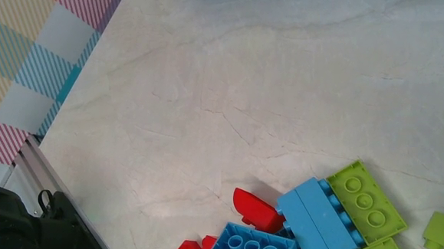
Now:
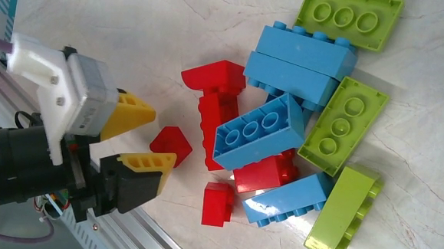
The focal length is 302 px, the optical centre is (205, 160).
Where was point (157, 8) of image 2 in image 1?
[205, 126]
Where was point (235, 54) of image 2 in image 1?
[274, 180]
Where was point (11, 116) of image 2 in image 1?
[30, 189]
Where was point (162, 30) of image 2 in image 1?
[207, 145]
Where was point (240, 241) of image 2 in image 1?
out of view
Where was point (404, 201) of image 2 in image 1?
out of view
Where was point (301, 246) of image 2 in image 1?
out of view
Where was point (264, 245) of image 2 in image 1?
out of view
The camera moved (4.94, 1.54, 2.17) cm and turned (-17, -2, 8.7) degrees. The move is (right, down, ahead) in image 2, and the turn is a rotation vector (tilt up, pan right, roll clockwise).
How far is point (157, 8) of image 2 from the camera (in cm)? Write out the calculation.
In image 1: (205, 126)
Lens distortion: small
Without the rotation = (205, 126) rotated by (17, 2, -8.7) degrees = (203, 29)
Shift in x = 203 − 157 = 46 px
Pixels from centre = 203 − 205 = -2 px
Depth = (focal length × move right − pixels from centre × move ahead) / shift = (302 × 4.94 − (-2) × 2.17) / 46 = (1491.88 − (-4.34)) / 46 = 1496.22 / 46 = 32.5 cm
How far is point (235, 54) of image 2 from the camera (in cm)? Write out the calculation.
In image 1: (274, 180)
Lens distortion: small
Without the rotation = (274, 180) rotated by (17, 2, -8.7) degrees = (283, 77)
Shift in x = 283 − 235 = 48 px
Pixels from centre = 283 − 205 = 78 px
Depth = (focal length × move right − pixels from centre × move ahead) / shift = (302 × 4.94 − 78 × 2.17) / 48 = (1491.88 − 169.26) / 48 = 1322.62 / 48 = 27.6 cm
